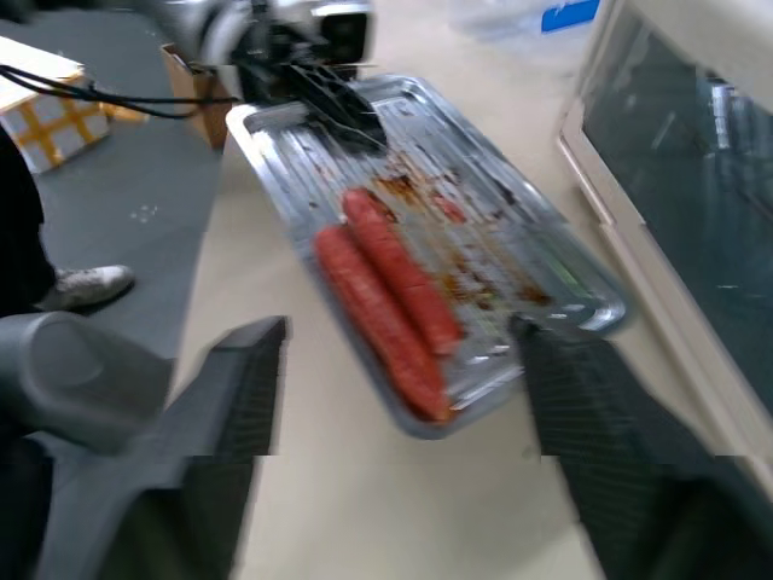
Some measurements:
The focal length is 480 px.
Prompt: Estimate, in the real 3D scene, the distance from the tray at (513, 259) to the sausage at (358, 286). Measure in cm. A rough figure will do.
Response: It comes to 9 cm.

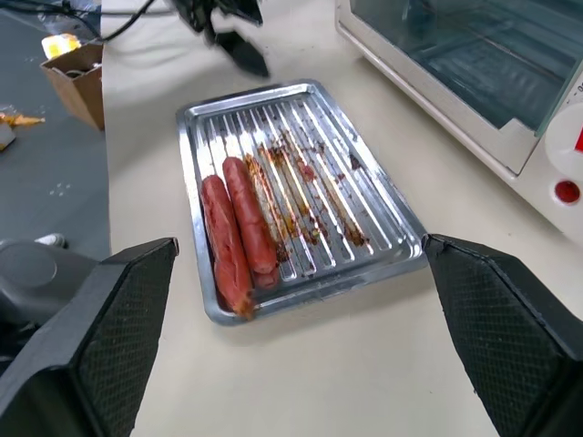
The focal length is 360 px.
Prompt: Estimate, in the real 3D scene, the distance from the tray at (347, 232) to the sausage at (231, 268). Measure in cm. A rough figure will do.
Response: It comes to 9 cm.

